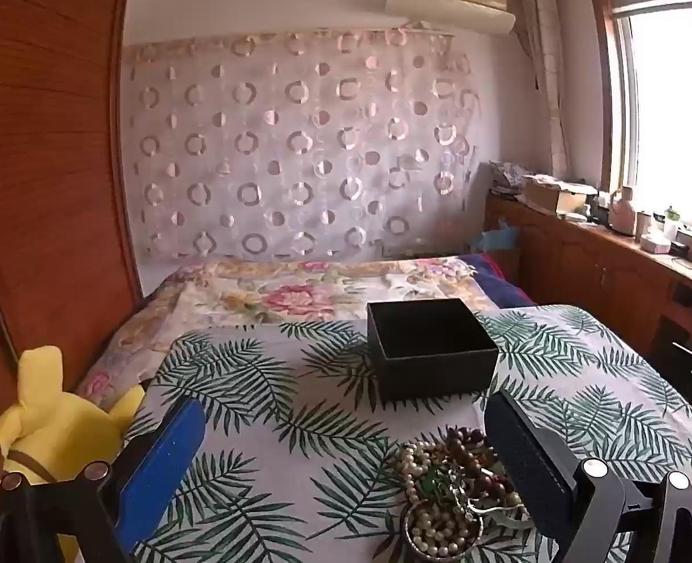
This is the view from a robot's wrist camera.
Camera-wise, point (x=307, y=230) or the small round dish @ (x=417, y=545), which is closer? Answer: the small round dish @ (x=417, y=545)
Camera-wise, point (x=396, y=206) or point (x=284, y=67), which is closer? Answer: point (x=284, y=67)
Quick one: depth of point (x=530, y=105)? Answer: 2.1 m
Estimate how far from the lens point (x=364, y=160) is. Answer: 2.1 m
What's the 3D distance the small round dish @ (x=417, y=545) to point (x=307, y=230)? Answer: 2.1 m
